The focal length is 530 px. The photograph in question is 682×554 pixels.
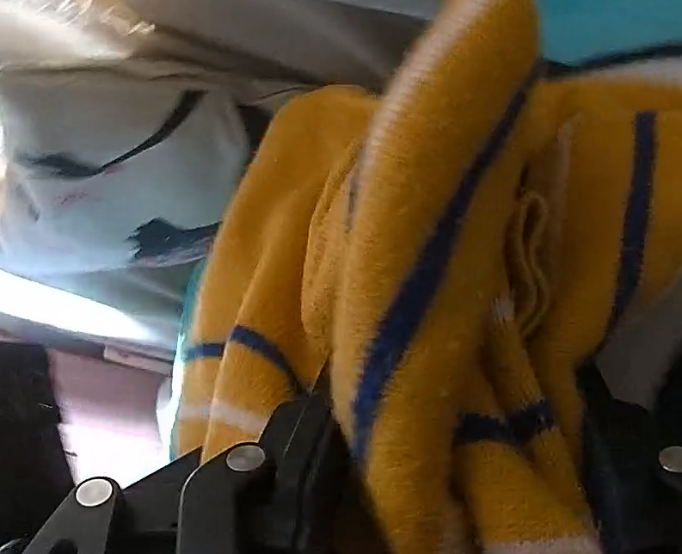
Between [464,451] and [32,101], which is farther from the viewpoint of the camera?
[32,101]

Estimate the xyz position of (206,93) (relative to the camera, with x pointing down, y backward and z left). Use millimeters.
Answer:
(-123, -344, 97)

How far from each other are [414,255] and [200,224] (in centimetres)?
38.0

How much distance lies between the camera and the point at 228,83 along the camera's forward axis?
358mm

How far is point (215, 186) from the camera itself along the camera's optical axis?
402 millimetres

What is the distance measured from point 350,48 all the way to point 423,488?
0.328 meters

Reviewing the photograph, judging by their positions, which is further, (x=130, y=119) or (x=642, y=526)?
(x=130, y=119)

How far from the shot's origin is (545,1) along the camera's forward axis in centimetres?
20.4

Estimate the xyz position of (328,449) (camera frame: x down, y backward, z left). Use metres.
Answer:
(0.031, -0.094, 0.003)

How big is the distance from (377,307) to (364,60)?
1.028 feet

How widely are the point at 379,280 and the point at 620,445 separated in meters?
0.050

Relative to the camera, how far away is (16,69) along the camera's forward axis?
243 mm

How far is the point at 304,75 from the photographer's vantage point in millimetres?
381

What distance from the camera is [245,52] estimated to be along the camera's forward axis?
35.5 cm

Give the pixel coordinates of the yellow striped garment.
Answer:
(466, 314)

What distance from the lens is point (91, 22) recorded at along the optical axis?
0.976 ft

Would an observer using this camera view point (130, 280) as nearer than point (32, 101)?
No

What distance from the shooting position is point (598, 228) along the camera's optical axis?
110 mm
